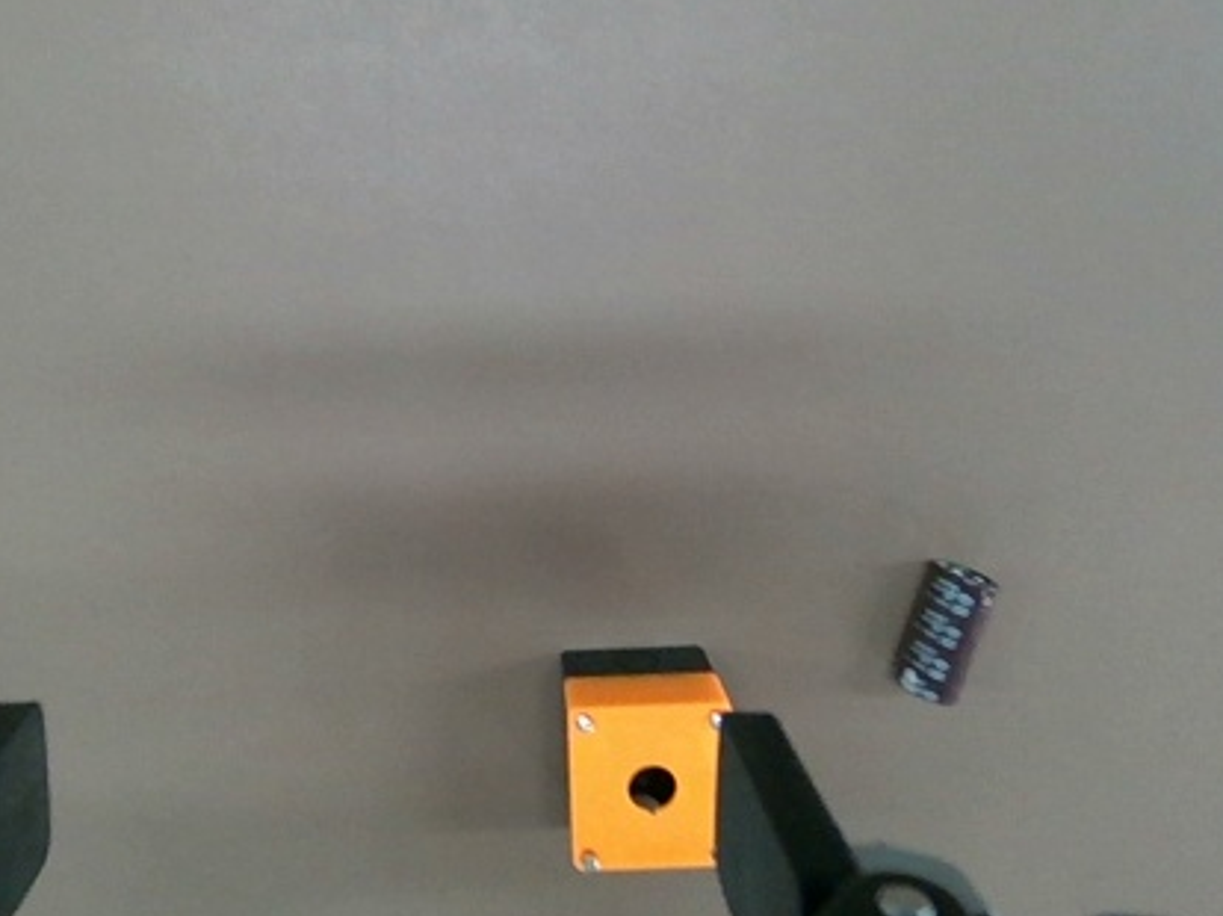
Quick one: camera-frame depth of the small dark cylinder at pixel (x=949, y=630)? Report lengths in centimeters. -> Maybe 53.4 centimeters.
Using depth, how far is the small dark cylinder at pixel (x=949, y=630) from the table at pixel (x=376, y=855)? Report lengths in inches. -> Looks like 12.0 inches.
